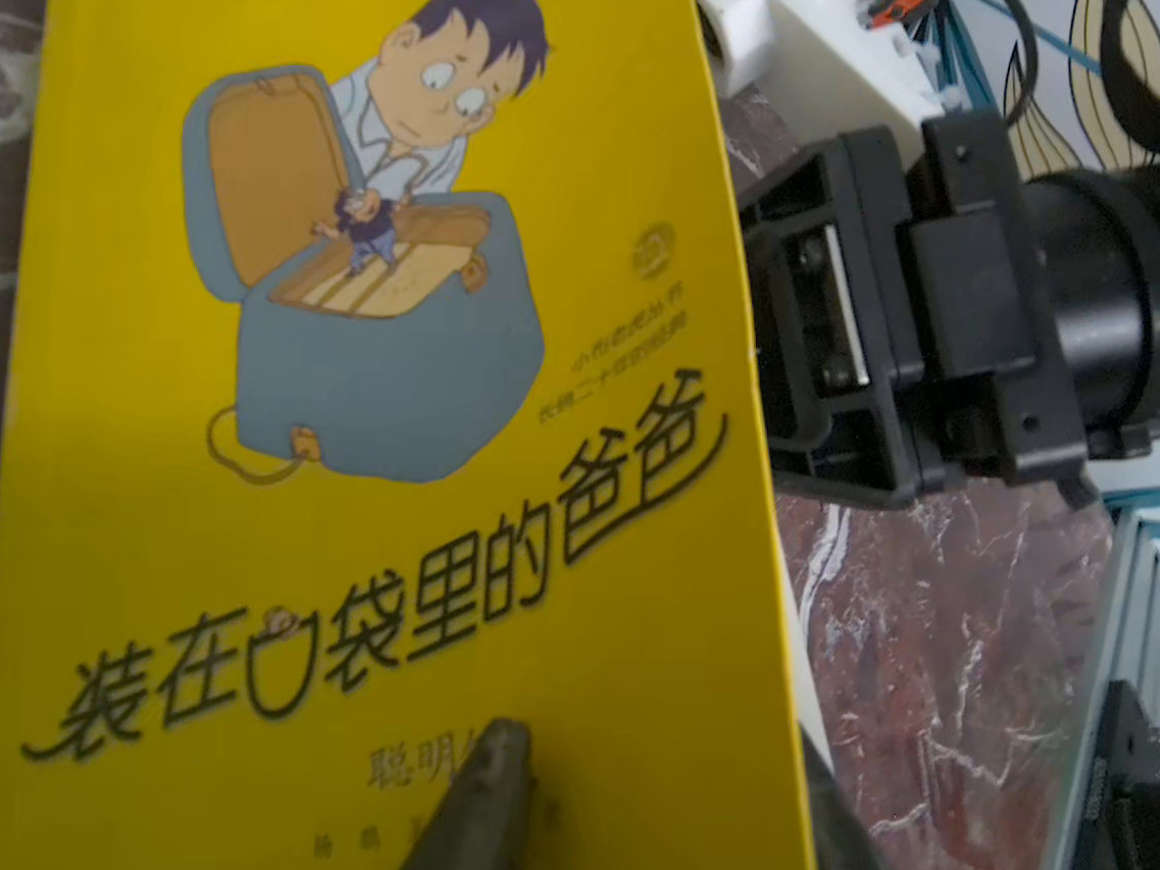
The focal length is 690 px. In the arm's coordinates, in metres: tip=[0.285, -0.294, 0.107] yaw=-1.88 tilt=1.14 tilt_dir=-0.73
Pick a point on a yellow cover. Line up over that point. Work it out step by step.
Yellow cover: pixel (385, 469)
Where the gripper would land: (364, 751)
Gap right in the image ≈ -0.030 m, ignoring height (the point only appears right of the landing spot because of the viewpoint)
Gap up in the image ≈ 0.039 m
Image right, in the arm's axes = (cos(yaw), sin(yaw)) = (cos(-1.88), sin(-1.88)) = (-0.304, -0.953)
Image up, in the arm's axes = (-sin(yaw), cos(yaw)) = (0.953, -0.304)
Move = gap right · image right + gap up · image up = -0.030 · (-0.304, -0.953) + 0.039 · (0.953, -0.304) = (0.046, 0.017) m
Goal = tip + move = (0.285, -0.294) + (0.046, 0.017) = (0.331, -0.277) m
Distance to move = √(0.046² + 0.017²) = 0.049 m
Lined up to begin with (within 0.02 m)? 0.049 ≥ 0.02, so no
